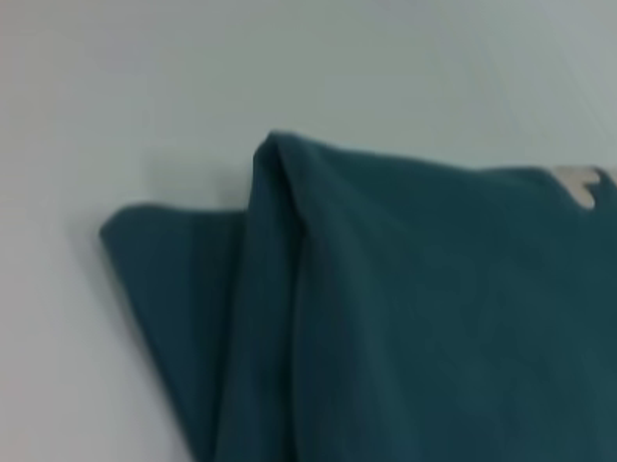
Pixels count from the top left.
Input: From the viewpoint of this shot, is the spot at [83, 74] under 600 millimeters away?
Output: Yep.
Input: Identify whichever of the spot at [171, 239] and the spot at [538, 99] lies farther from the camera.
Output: The spot at [538, 99].
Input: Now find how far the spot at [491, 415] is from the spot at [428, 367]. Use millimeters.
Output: Approximately 26 millimeters.
